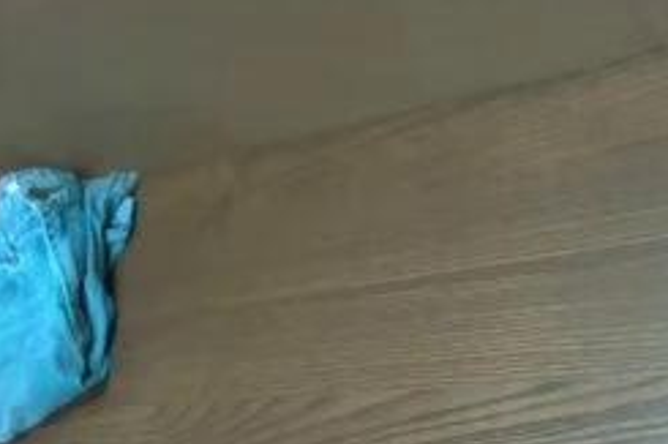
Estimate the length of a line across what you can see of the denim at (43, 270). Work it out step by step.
Actual size ≈ 27.2 cm
Edge pixels: (3, 442), (66, 172)
Size in pixels = √((66 − 3)² + (442 − 172)²) = 277 px
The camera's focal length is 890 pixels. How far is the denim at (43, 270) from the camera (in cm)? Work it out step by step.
Distance = focal length × actual size / size in pixels = 890 × 27.2 / 277 = 87.4 cm
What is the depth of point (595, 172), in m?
0.64
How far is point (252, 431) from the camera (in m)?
0.71
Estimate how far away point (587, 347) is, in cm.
59.4
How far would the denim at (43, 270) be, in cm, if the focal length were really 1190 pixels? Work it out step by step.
Distance = focal length × actual size / size in pixels = 1190 × 27.2 / 277 = 116.9 cm
